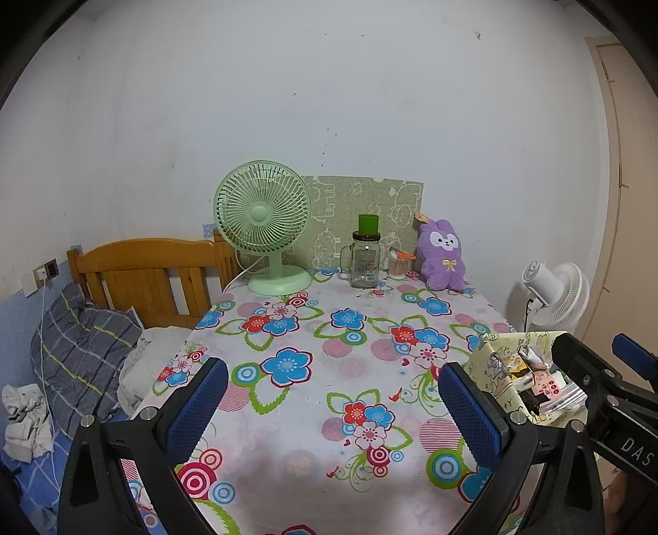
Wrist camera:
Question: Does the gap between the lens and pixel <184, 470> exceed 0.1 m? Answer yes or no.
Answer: Yes

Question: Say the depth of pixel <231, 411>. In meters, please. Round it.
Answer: 0.30 m

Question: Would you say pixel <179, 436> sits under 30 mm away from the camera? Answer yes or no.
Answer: No

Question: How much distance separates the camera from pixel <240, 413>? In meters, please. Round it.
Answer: 0.30 m

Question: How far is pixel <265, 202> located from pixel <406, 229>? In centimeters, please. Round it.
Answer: 45 cm

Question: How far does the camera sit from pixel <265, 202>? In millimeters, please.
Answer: 487 mm

